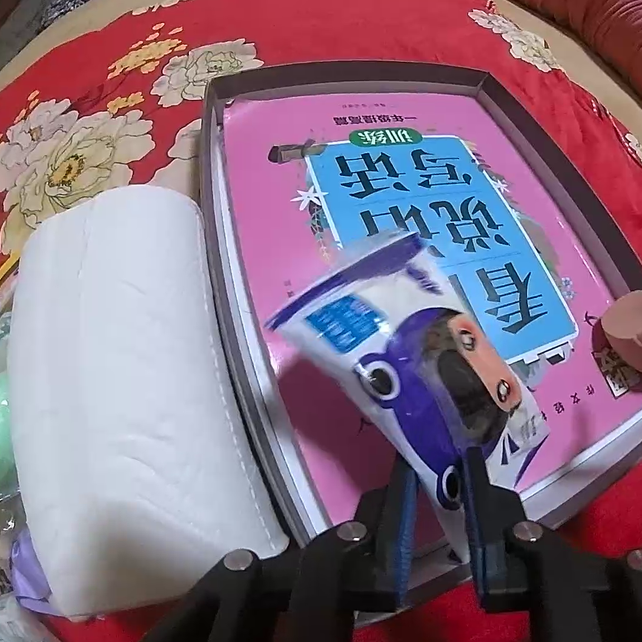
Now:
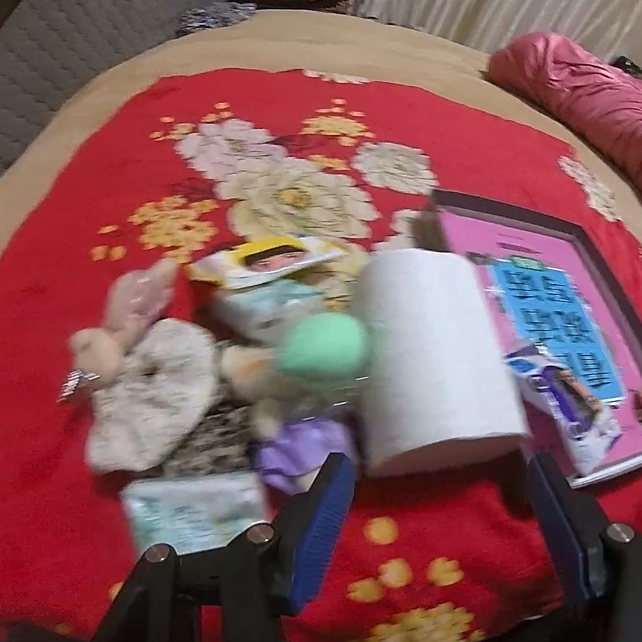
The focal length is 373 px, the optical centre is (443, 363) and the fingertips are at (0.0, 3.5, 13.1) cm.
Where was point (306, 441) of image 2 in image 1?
[24, 560]
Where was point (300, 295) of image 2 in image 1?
out of view
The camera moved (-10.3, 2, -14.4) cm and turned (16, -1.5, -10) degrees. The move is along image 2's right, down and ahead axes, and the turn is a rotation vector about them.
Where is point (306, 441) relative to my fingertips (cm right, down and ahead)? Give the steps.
In image 1: (24, 560)
Lens distortion: too large to triangulate
Depth ≈ 18.6 cm
Right of the camera ≈ -7.3 cm
Down from the camera ≈ 4.1 cm
From the fingertips = (right, down, depth) - fingertips = (-7.3, 4.1, 18.6) - (0.0, 3.5, 13.1) = (-7.3, 0.6, 5.5) cm
Between the fingers? no
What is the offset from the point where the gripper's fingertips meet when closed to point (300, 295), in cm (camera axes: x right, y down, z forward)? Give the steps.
In image 1: out of view, so can't triangulate
Depth ≈ 21.2 cm
Right of the camera ≈ -8.7 cm
Down from the camera ≈ -4.1 cm
From the fingertips = (right, down, depth) - fingertips = (-8.7, -4.1, 21.2) - (0.0, 3.5, 13.1) = (-8.7, -7.6, 8.1) cm
Between the fingers? no
